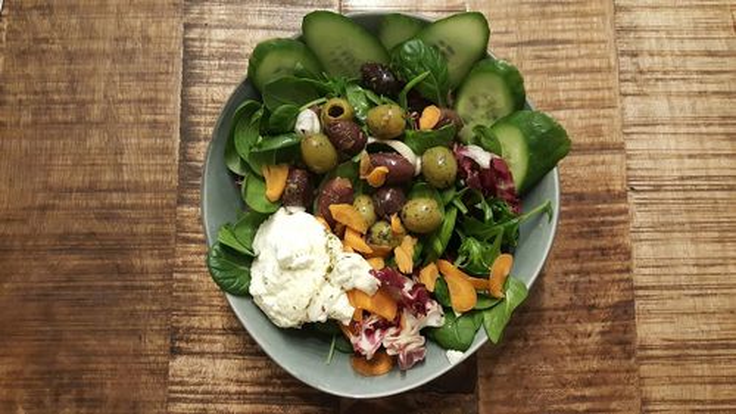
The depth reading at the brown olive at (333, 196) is 75.3 cm.
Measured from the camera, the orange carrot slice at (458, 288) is 75.9 cm away.
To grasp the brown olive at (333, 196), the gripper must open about 1.8 cm.
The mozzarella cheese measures 6.7 cm across.
